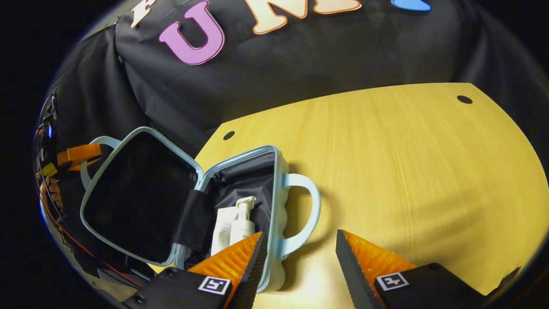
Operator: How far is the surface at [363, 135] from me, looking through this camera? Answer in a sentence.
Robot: From the viewpoint of this photo, the surface at [363, 135] is 40 cm away.
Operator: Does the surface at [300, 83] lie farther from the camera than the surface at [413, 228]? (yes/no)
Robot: yes
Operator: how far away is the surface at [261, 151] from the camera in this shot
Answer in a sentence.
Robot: The distance from the camera to the surface at [261, 151] is 39 cm.
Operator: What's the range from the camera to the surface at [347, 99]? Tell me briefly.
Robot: The surface at [347, 99] sits 56 cm from the camera.
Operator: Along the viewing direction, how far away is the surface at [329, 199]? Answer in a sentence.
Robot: The distance between the lens and the surface at [329, 199] is 31 cm.
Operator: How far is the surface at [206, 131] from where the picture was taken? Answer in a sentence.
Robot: The camera's distance to the surface at [206, 131] comes out to 91 cm.
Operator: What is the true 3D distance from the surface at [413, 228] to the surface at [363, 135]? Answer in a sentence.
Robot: Taking depth into account, the surface at [413, 228] and the surface at [363, 135] are 28 cm apart.
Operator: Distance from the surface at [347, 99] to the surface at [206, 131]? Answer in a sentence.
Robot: The vector from the surface at [206, 131] to the surface at [347, 99] has a length of 72 cm.
